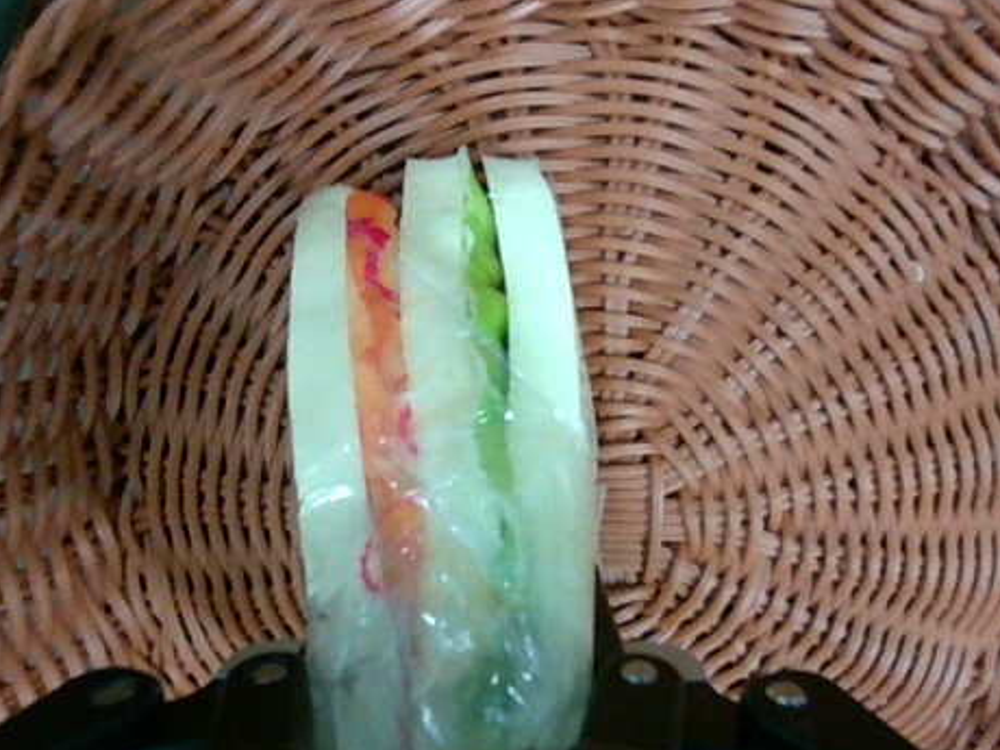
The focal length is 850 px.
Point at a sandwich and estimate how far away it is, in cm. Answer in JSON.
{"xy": [442, 429], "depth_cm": 13.2}
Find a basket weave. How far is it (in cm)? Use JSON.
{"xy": [866, 344], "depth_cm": 19.0}
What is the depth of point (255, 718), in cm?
10.1
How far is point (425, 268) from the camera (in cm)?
14.6
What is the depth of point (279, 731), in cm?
9.7
